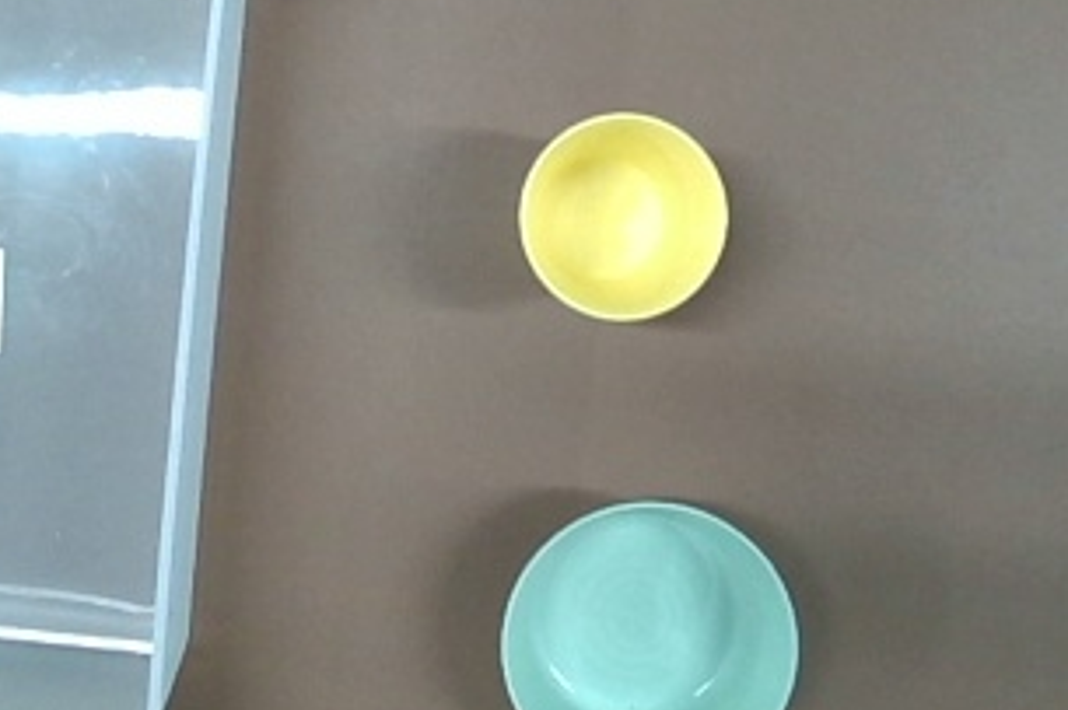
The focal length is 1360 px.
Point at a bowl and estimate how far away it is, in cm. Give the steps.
Location: (653, 648)
Edges: (498, 647), (800, 647)
Size in pixels = 800 - 498 = 302 px
True size ≈ 12.7 cm
Depth = focal length * true size / size in pixels = 1360 * 12.7 / 302 = 57.2 cm
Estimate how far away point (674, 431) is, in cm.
59.4
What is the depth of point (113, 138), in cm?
58.7
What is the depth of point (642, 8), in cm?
58.5
